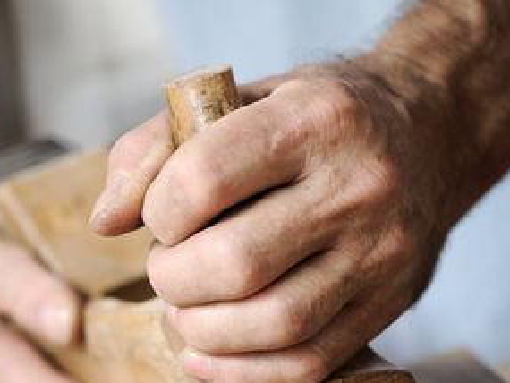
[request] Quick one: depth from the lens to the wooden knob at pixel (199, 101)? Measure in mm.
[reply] 590 millimetres
